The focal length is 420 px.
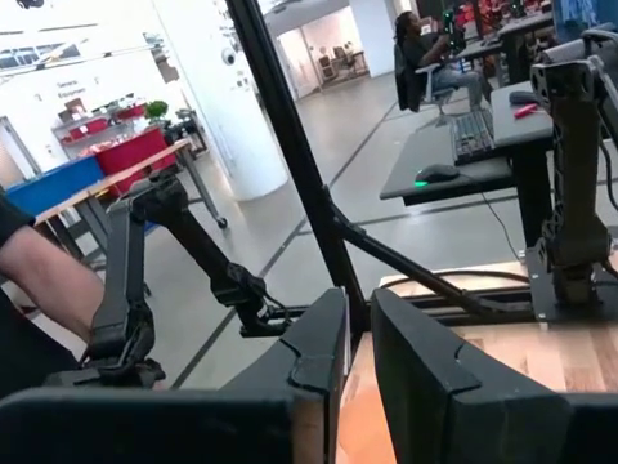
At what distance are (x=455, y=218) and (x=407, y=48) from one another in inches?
74.54

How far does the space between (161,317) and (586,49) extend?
127.85 inches

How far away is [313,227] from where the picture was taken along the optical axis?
714 millimetres

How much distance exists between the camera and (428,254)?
269.6 cm

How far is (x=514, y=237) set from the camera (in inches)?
98.99

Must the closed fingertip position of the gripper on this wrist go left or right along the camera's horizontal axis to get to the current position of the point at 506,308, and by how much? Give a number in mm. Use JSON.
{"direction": "right", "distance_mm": 311}

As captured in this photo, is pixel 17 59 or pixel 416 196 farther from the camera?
pixel 17 59

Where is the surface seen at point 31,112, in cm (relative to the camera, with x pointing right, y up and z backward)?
(-319.4, 137.1, -484.4)

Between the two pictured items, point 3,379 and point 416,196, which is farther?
point 416,196

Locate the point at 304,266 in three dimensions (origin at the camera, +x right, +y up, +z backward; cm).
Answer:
(-3.2, -25.8, -315.3)

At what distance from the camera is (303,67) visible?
6.070m

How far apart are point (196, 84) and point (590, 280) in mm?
4392

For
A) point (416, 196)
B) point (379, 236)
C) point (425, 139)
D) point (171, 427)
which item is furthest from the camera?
point (379, 236)

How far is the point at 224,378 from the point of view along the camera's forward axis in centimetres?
227.6

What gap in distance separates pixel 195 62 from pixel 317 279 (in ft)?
9.151

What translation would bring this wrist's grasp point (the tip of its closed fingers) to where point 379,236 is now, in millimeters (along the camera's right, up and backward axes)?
(522, -16, -3059)

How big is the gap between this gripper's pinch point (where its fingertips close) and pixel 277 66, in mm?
580

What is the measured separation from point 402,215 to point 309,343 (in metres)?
3.363

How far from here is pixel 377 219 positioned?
3.435 meters

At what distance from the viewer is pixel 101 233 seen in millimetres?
3440

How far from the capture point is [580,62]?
0.375 m

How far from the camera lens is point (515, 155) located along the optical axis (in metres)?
1.060

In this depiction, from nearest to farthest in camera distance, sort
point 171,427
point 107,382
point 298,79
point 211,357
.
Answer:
1. point 171,427
2. point 107,382
3. point 211,357
4. point 298,79

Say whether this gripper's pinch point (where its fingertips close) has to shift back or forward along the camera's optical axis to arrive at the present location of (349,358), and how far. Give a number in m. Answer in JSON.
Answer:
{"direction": "forward", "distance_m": 0.547}

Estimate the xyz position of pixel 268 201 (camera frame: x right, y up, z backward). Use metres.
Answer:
(-0.471, 0.353, -4.905)

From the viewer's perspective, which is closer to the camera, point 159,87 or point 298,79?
point 159,87

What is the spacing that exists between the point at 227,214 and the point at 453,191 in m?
4.124
